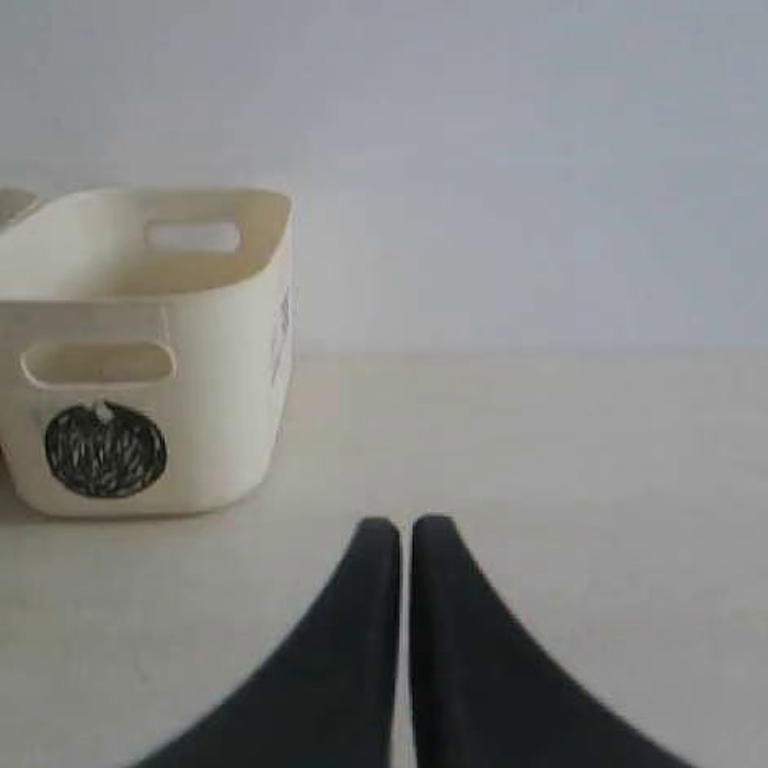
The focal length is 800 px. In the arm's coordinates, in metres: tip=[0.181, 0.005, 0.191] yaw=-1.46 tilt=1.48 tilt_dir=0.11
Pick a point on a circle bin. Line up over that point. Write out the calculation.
Circle bin: at (142, 361)
Spot straight below the gripper: below the image
Error right in the image ≈ -0.155 m
Error up in the image ≈ 0.328 m
Image right, in the arm's axes = (cos(yaw), sin(yaw)) = (cos(-1.46), sin(-1.46)) = (0.111, -0.994)
Image up, in the arm's axes = (-sin(yaw), cos(yaw)) = (0.994, 0.111)
Move = error right * image right + error up * image up = -0.155 * (0.111, -0.994) + 0.328 * (0.994, 0.111) = (0.309, 0.190) m
Target = tip + move = (0.181, 0.005) + (0.309, 0.190) = (0.490, 0.195) m
Distance to move = sqrt(0.309^2 + 0.190^2) = 0.363 m
Already lined up (within 0.02 m)? 0.363 >= 0.02, so no
